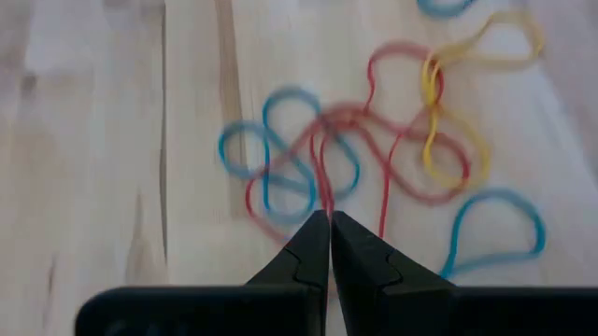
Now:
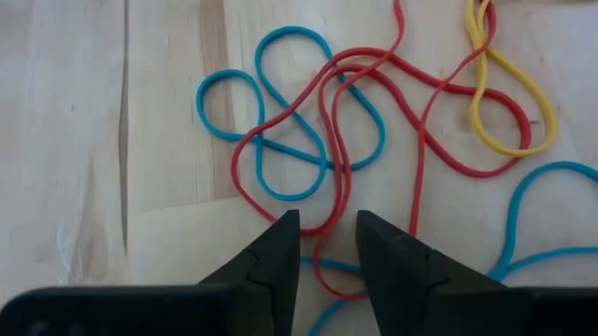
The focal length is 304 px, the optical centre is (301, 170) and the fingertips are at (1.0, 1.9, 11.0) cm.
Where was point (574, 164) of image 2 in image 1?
[502, 193]
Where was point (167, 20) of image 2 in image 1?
[195, 81]
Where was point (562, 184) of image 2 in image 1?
[493, 207]
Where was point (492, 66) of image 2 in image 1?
[442, 118]
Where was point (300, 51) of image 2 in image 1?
[296, 107]
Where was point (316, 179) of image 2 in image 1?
[308, 204]
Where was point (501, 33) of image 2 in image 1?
[448, 92]
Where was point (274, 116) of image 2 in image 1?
[276, 157]
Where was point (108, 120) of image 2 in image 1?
[151, 159]
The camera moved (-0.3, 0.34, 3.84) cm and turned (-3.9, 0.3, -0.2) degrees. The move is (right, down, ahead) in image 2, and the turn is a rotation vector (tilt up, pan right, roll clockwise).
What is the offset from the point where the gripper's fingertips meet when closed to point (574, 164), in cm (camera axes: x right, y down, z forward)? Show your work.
Same point in image 1: (502, 193)
Lens distortion: small
Corrected for the turn = (502, 193) rotated by (3.9, -0.3, 0.2) degrees = (499, 173)
Parallax in x = 499 - 574 = -75 px
Pixels from centre = 499 - 301 = 198 px
Depth = (focal length · move right - pixels from centre · move ahead) / parallax = (304 · (-0.3) - 198 · 3.84) / (-75) = (-91.2 - 760.32) / (-75) = -851.52 / (-75) = 11.4 cm
Right of the camera ≈ 10.4 cm
Down from the camera ≈ -0.2 cm
Offset = (right, down, depth) - fingertips = (10.4, -0.2, 11.4) - (1.0, 1.9, 11.0) = (9.4, -2.1, 0.4) cm
Would closing now pinch that exact spot? no
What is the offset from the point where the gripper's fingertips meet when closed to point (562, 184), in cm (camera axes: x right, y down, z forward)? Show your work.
Same point in image 1: (493, 207)
Lens distortion: small
Corrected for the turn = (493, 207) rotated by (3.9, -0.3, 0.2) degrees = (490, 187)
Parallax in x = 490 - 562 = -72 px
Pixels from centre = 490 - 301 = 189 px
Depth = (focal length · move right - pixels from centre · move ahead) / parallax = (304 · (-0.3) - 189 · 3.84) / (-72) = (-91.2 - 725.76) / (-72) = -816.96 / (-72) = 11.3 cm
Right of the camera = (x - centre x) · depth / focal length = (562 - 301) · 11.3 / 304 = 9.7 cm
Down from the camera = (y - centre y) · depth / focal length = (184 - 170) · 11.3 / 304 = 0.5 cm
Offset = (right, down, depth) - fingertips = (9.7, 0.5, 11.3) - (1.0, 1.9, 11.0) = (8.7, -1.4, 0.3) cm
Would closing now pinch that exact spot? no
